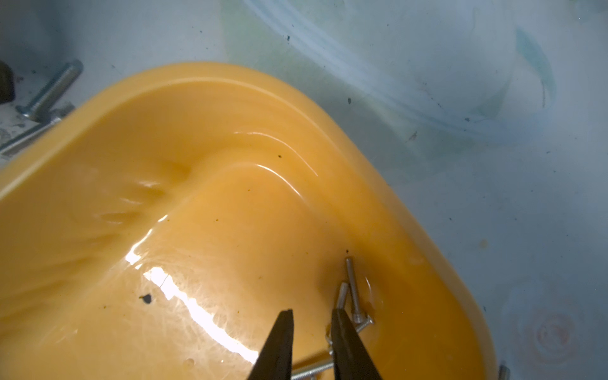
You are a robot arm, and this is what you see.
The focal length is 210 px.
Q1. Exercise: find the lateral displacement from the fingertips to the storage box at column 295, row 197. (in centimeters)
A1. 0.7 centimetres left.

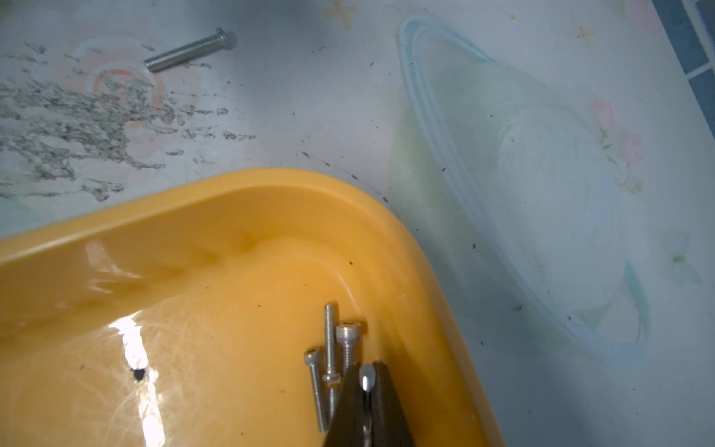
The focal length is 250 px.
Q2. Exercise: find the lateral displacement from the fingertips to the screw at column 367, row 377. (in centimeters)
A2. 0.2 centimetres right.

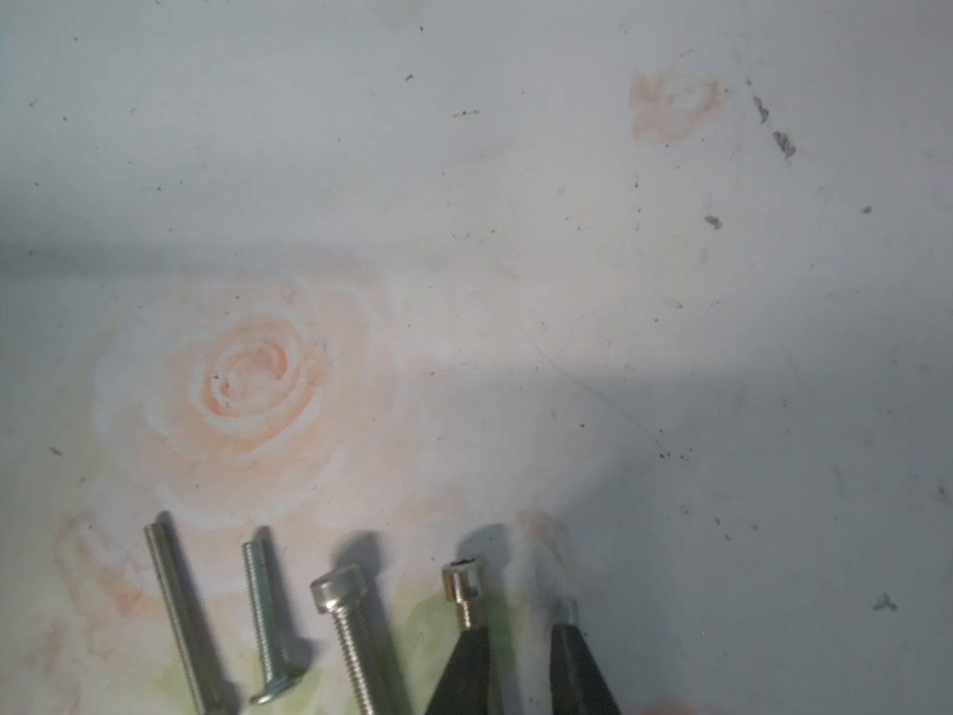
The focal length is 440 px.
Q3. Exercise: find the lateral displacement from the fingertips to the cap-head screw at column 464, row 593. (in centimeters)
A3. 1.2 centimetres left.

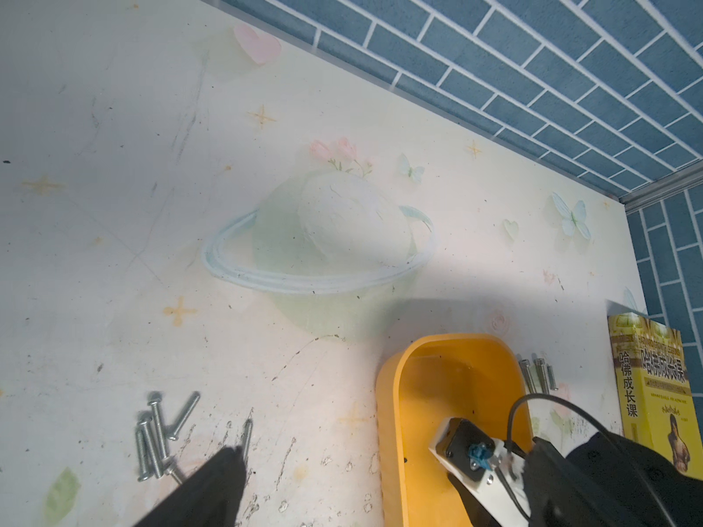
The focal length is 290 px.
Q4. Exercise: find the lateral displacement from the fingertips to the screws at column 158, row 416.
A. 17.7 centimetres left
B. 17.7 centimetres right
A4. A.

